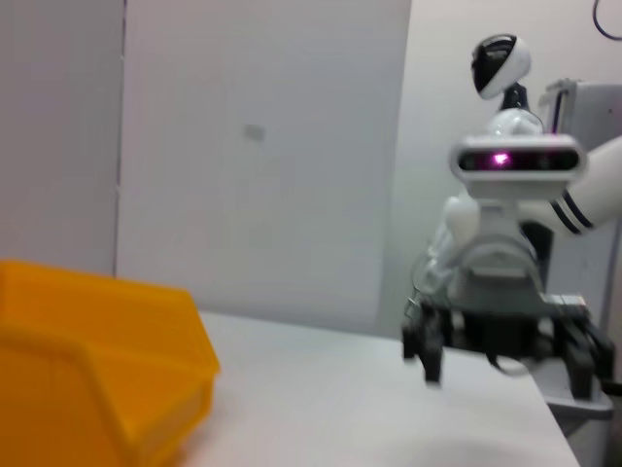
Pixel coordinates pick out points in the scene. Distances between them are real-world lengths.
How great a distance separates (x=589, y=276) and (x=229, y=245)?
1526 mm

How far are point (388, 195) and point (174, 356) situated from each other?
17.40 inches

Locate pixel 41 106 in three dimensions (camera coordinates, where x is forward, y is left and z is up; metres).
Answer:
(0.709, 0.312, 0.154)

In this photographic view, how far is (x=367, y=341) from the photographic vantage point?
79.4 cm

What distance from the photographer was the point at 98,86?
32.86 inches

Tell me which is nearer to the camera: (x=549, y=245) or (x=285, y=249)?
(x=285, y=249)

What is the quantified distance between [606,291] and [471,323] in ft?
5.892

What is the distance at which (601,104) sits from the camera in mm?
1920

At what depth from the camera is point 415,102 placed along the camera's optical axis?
2577mm

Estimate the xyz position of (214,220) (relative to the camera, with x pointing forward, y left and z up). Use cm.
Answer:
(89.3, 13.7, 2.4)

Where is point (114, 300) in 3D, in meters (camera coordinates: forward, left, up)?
(0.519, 0.166, -0.056)

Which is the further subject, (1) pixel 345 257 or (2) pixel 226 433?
(1) pixel 345 257

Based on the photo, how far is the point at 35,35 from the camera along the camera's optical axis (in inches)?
26.93

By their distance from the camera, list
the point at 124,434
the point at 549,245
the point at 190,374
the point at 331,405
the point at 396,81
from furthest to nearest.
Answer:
the point at 549,245, the point at 396,81, the point at 331,405, the point at 190,374, the point at 124,434

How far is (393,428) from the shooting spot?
0.553 m

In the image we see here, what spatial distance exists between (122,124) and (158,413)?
1.908 feet

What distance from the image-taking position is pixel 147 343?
512 mm

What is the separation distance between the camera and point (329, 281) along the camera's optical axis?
87.9cm

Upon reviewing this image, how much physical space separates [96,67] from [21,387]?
1.808 feet

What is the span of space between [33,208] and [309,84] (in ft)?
1.305

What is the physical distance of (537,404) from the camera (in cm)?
64.7

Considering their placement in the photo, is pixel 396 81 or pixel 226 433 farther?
pixel 396 81

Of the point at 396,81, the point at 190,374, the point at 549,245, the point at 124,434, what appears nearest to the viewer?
the point at 124,434
